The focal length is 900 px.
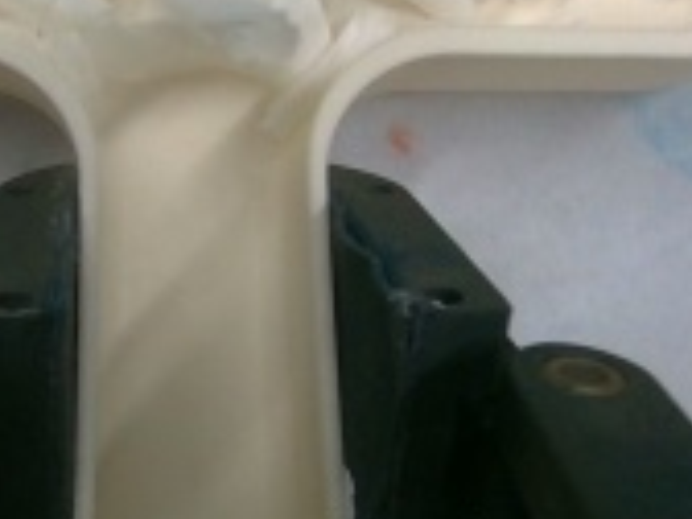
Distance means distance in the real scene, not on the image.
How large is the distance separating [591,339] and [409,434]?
50mm

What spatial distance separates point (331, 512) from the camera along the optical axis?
0.316 ft

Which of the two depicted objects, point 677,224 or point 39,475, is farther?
point 677,224

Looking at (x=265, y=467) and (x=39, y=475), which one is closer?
(x=39, y=475)

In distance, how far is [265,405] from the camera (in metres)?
0.100

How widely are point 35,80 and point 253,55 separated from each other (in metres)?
0.025

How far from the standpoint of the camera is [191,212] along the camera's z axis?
0.332 ft

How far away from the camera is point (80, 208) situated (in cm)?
8.9

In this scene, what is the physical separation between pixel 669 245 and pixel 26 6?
0.085 meters

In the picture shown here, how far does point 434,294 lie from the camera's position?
0.079 m

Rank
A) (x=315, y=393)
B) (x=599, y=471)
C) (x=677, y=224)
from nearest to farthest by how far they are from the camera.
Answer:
1. (x=599, y=471)
2. (x=315, y=393)
3. (x=677, y=224)

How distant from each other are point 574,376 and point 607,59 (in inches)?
1.56

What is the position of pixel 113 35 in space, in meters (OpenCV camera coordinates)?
(-0.026, -0.025, 0.097)

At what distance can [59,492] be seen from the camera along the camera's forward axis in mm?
73

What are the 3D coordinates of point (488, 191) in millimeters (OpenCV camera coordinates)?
(17, -9, 121)

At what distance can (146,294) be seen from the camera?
99 mm

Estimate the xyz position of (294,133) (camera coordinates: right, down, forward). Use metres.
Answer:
(-0.006, -0.014, 0.102)

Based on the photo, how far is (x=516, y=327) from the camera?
12.0 cm

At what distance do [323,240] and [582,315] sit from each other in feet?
0.142

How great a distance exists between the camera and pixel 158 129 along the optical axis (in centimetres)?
10.1

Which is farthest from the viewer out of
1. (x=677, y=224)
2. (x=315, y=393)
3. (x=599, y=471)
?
(x=677, y=224)

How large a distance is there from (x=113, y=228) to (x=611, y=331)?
0.212ft

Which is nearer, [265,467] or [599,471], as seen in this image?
[599,471]
